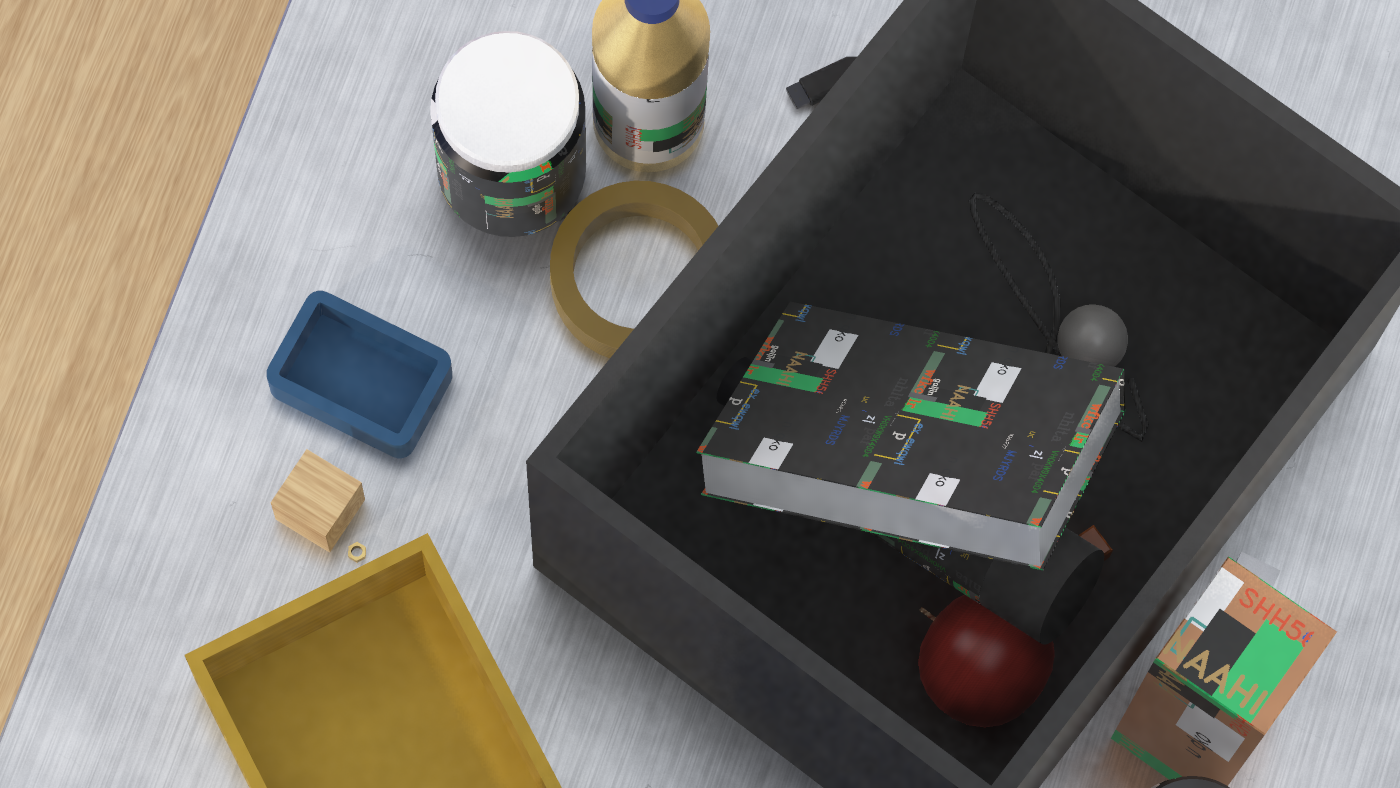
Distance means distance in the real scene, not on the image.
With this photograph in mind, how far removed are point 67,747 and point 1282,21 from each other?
0.820 metres

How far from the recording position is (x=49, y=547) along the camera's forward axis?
312.2 cm

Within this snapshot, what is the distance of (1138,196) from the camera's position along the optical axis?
240.9cm

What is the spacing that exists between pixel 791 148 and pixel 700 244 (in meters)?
0.208

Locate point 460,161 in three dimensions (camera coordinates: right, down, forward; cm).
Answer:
(-13.3, -12.9, 230.2)

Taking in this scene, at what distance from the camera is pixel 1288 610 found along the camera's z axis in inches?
84.22

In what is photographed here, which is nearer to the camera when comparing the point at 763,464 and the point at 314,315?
the point at 763,464

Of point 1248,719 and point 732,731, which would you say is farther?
point 732,731

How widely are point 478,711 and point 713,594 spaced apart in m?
0.251

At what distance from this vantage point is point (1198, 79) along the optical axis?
2214 mm

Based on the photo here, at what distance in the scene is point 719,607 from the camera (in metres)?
2.111

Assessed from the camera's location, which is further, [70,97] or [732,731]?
[70,97]

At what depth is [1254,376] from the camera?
93.68 inches

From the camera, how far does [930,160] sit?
241.3cm

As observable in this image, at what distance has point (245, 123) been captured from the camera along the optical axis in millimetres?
2414

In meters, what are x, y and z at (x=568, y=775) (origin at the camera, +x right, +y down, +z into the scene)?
(-0.073, 0.212, 2.307)

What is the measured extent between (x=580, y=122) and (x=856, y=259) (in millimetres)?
192
